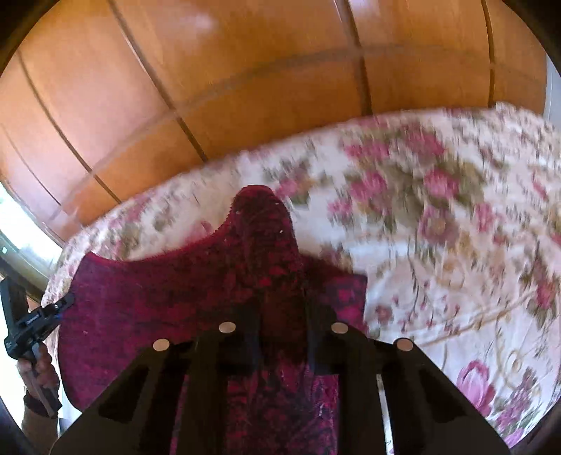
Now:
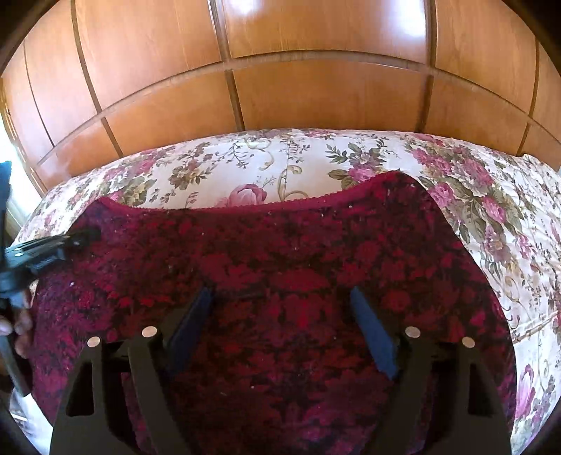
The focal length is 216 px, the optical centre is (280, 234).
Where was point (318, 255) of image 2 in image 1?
[224, 277]
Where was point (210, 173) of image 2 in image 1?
[178, 215]
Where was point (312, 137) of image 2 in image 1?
[253, 160]
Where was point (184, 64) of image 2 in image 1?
[142, 119]
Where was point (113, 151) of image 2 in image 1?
[112, 199]
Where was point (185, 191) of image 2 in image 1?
[163, 235]
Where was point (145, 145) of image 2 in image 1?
[135, 190]
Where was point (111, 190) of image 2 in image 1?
[115, 238]
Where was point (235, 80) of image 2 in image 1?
[186, 123]
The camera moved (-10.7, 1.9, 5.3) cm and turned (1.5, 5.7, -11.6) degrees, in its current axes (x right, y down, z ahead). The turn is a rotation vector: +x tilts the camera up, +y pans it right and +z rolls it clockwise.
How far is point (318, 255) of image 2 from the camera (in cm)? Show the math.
Match in image 1: (224, 277)
Lens distortion: small
Corrected for the turn = (224, 277) rotated by (-1.5, -5.7, 11.6) degrees = (192, 270)
Shift in x = 192 - 318 = -126 px
Pixels from centre = 192 - 280 = -88 px
Depth = (focal length * move right - pixels from centre * move ahead) / shift = (216 * (-10.7) - (-88) * 5.3) / (-126) = (-2311.2 - (-466.4)) / (-126) = -1844.8 / (-126) = 14.6 cm
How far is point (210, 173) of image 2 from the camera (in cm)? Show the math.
Match in image 1: (178, 215)
Lens distortion: too large to triangulate
Estimated depth: about 27.7 cm
